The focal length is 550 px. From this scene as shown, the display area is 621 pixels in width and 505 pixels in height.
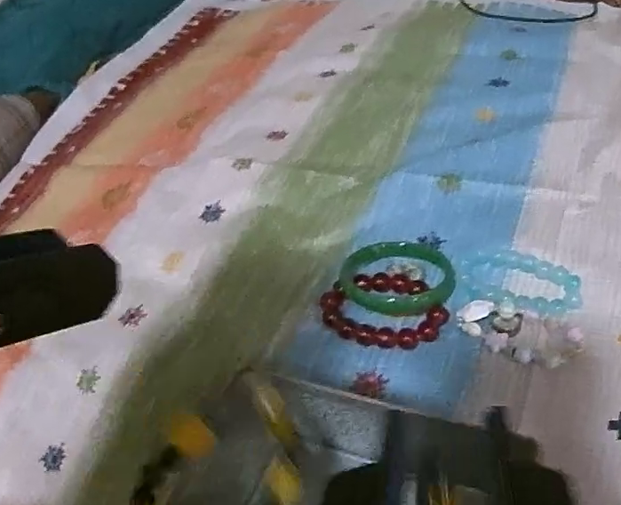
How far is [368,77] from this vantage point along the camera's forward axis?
1.817ft

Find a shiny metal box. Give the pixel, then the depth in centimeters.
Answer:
[243, 456], 24.9 centimeters

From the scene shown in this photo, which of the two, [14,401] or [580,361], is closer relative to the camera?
[580,361]

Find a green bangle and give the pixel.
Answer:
(399,280)

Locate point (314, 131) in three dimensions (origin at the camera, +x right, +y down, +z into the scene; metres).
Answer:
(0.000, -0.112, 0.501)

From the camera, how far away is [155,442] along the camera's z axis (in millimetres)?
301

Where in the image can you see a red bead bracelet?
(381,323)

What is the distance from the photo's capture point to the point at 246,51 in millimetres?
692

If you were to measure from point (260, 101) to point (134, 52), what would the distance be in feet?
1.128

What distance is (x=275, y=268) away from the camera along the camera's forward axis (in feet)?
1.260

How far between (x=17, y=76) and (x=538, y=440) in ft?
2.660

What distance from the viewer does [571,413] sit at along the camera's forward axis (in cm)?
24.8

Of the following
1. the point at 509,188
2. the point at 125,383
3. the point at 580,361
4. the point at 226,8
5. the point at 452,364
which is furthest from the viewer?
the point at 226,8

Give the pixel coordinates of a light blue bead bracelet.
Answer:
(532, 278)

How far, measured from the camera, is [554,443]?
0.787ft

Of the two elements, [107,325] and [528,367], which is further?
[107,325]

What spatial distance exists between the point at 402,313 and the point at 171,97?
45.7 centimetres

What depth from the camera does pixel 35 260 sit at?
0.115 m

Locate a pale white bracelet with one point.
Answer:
[528, 336]

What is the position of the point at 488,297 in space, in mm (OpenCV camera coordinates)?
(107, 27, 317)

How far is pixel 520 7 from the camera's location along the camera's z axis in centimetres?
61.9

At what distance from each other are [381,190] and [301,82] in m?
0.224
